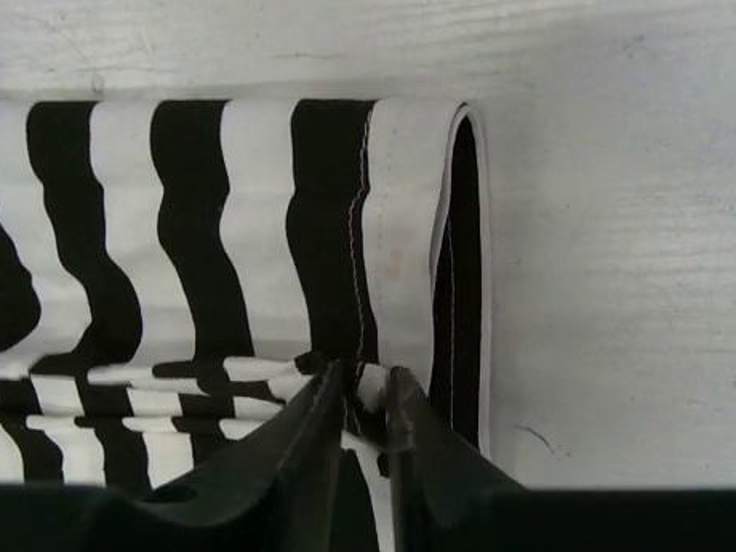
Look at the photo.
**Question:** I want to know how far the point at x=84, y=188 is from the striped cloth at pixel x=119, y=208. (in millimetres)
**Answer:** 11 millimetres

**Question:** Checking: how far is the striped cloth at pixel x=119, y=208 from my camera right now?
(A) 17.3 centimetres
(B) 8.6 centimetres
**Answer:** (A)

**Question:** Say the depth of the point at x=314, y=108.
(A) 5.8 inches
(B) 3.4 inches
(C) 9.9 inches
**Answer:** (A)

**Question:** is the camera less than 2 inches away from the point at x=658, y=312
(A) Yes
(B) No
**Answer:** (B)

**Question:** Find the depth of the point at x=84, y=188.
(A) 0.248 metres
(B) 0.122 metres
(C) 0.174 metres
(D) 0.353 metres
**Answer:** (C)

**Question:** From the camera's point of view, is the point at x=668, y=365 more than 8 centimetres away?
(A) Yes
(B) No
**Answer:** (A)

